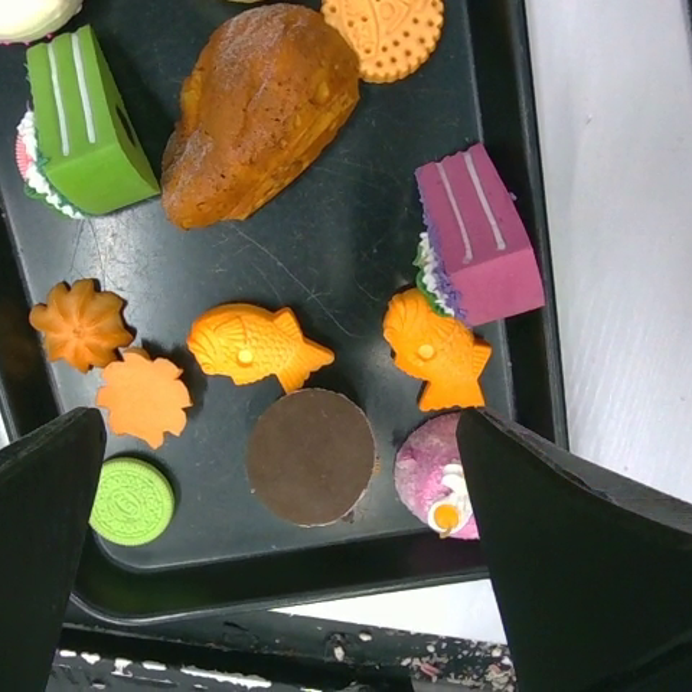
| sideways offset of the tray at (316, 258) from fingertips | right 0.6 inches |
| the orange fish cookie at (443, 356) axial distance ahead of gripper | 3.3 inches |
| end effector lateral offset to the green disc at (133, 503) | left 2.8 inches |
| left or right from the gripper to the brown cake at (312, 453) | right |
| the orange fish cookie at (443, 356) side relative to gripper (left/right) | right |
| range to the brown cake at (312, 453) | 10.3 inches |
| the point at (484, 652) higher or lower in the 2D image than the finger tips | lower |
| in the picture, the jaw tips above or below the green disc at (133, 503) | above |
